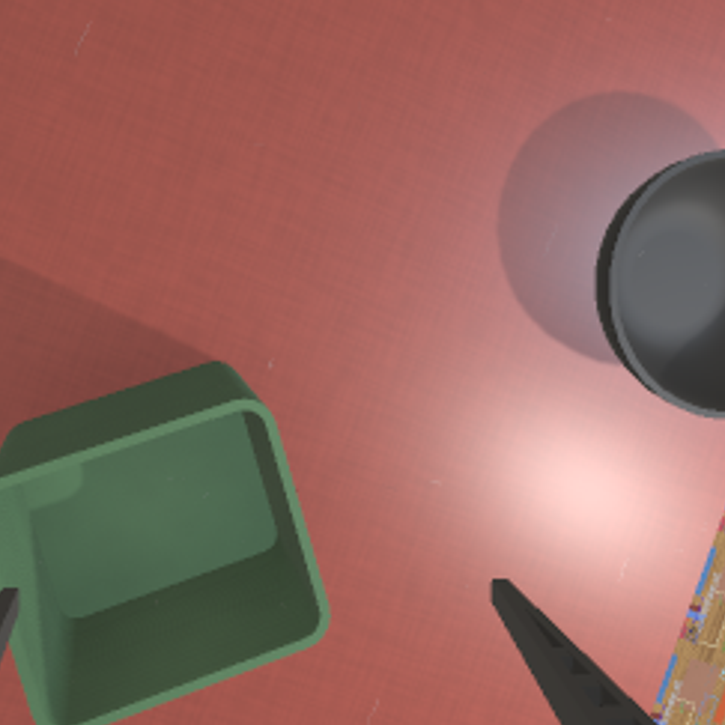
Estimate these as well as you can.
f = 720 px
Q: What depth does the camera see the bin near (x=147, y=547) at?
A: 281 mm.
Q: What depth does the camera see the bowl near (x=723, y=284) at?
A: 344 mm.
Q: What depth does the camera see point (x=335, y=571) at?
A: 312 mm.
